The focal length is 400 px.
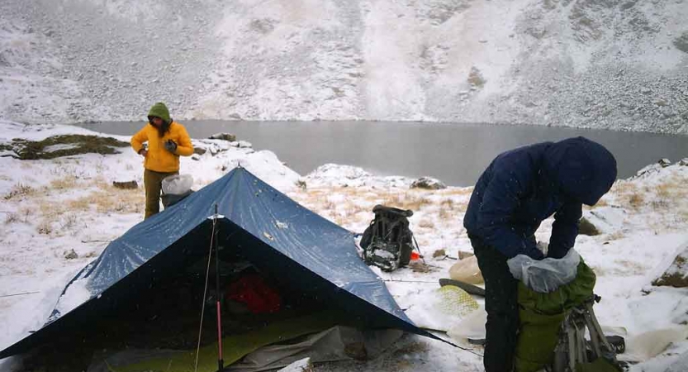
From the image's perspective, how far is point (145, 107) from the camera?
4506 centimetres

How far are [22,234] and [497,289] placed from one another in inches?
252

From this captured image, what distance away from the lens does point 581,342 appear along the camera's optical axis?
2.02 meters

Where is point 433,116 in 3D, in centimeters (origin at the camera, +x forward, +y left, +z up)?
(4712, -1057, 817)

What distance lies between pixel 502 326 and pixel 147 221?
328cm

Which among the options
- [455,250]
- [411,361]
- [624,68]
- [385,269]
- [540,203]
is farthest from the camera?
[624,68]

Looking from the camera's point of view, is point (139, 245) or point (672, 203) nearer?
point (139, 245)

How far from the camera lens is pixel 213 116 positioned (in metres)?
46.0

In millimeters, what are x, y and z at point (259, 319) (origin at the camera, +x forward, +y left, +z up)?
(3465, 734, -1163)

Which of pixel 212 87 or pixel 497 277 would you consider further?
pixel 212 87

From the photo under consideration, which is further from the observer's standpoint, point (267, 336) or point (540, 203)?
point (267, 336)

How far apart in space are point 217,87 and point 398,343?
5122cm

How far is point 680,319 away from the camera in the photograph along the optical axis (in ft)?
8.70

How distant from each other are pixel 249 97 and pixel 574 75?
37500 mm

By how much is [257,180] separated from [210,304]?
1.35 m

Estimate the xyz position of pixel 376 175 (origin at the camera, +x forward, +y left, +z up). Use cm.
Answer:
(1869, -151, 49)

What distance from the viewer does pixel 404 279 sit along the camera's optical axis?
435cm

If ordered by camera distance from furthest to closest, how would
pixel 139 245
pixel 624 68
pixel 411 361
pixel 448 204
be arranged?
pixel 624 68 → pixel 448 204 → pixel 139 245 → pixel 411 361

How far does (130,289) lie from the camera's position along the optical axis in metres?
3.01

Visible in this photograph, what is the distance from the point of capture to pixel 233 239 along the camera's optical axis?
118 inches

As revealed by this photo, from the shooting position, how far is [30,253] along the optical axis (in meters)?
5.05

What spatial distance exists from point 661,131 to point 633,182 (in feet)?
108

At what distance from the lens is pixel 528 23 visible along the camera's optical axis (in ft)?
171
